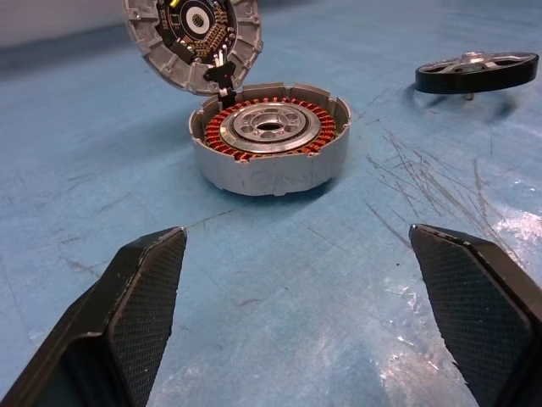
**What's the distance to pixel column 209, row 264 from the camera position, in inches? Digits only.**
6.4

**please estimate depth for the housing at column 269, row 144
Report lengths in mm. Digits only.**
187

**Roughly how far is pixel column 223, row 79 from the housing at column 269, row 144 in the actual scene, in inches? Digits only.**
2.9

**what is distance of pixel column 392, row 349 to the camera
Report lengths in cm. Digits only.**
12.8

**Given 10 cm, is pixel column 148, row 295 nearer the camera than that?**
yes

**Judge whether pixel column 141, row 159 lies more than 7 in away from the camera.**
yes

